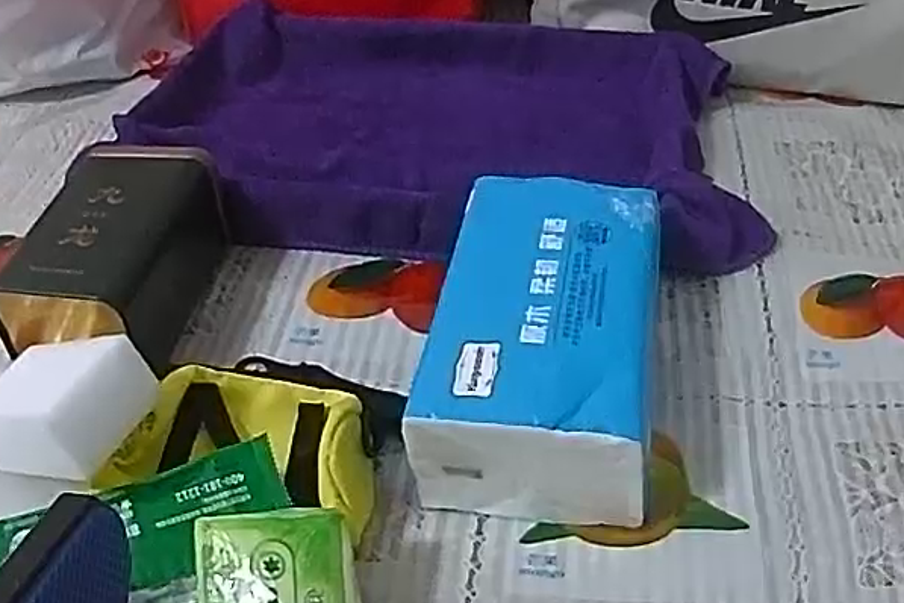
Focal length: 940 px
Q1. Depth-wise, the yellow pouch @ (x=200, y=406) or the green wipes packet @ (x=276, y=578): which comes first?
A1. green wipes packet

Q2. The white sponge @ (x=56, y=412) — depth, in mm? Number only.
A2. 290

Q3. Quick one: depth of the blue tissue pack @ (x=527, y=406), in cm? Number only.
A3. 33

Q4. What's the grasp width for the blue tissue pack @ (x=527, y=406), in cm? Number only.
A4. 8

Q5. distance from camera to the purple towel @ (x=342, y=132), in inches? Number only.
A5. 23

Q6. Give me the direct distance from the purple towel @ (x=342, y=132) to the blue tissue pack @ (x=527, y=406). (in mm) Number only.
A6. 302

